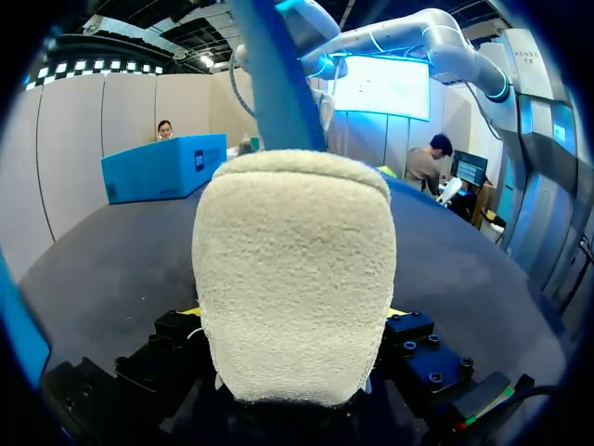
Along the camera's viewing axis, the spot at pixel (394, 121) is 5.8 ft out.
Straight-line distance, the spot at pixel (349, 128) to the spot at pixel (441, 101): 4.6 ft.
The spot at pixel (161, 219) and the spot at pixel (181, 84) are 8.6 ft apart.
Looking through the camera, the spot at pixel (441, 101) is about 5.2 ft away.
